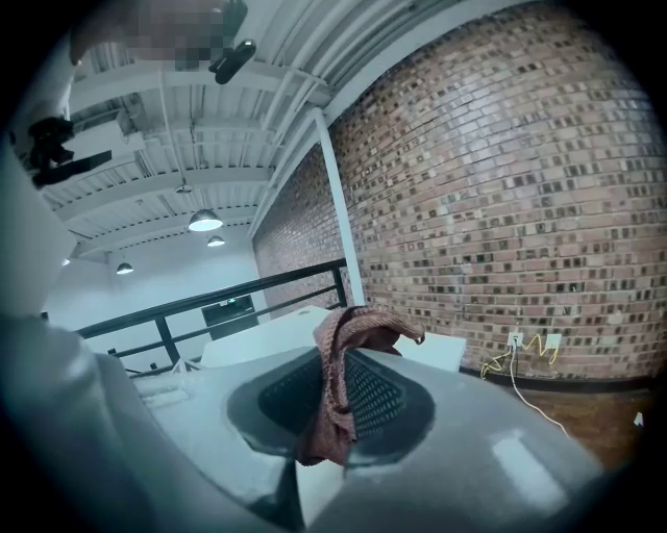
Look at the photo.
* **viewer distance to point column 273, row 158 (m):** 2.33
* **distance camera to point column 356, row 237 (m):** 1.41
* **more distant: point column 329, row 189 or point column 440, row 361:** point column 329, row 189
